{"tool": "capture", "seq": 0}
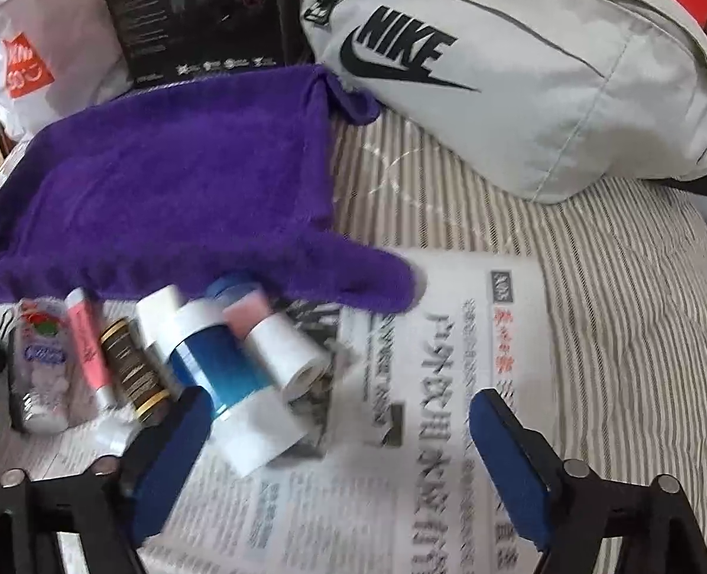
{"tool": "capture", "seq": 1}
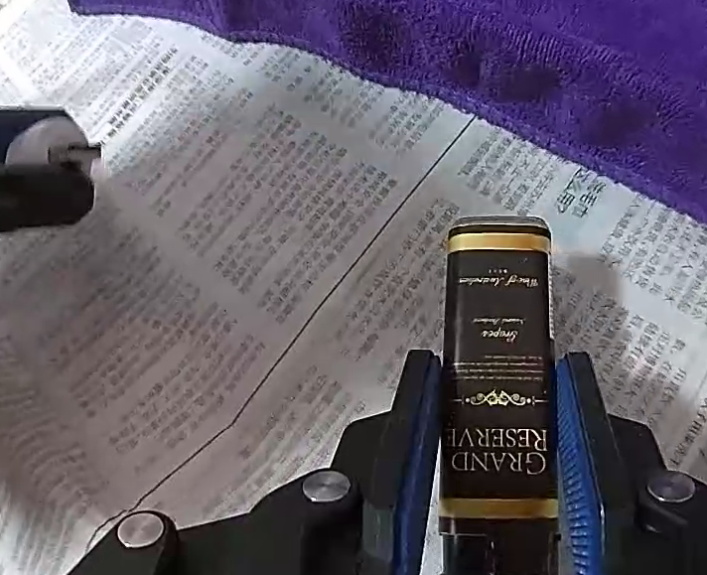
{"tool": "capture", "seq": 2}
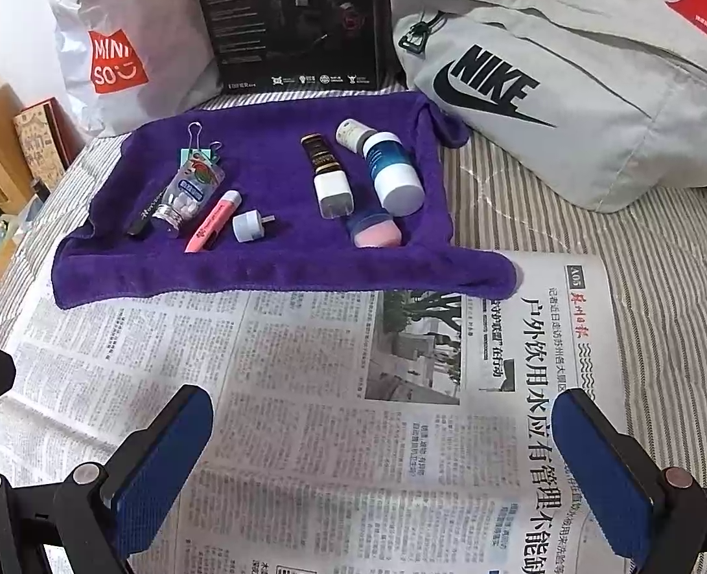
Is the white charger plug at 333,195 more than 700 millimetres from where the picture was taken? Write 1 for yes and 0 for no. 0
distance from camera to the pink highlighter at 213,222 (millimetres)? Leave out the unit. 327
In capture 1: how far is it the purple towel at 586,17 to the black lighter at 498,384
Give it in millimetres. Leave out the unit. 119
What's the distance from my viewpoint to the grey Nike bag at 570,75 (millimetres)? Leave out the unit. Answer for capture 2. 250
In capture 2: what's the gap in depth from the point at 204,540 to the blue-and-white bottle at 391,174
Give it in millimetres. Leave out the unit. 109
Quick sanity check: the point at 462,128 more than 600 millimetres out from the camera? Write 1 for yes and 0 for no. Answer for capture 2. 0
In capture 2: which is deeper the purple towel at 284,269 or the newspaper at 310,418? purple towel
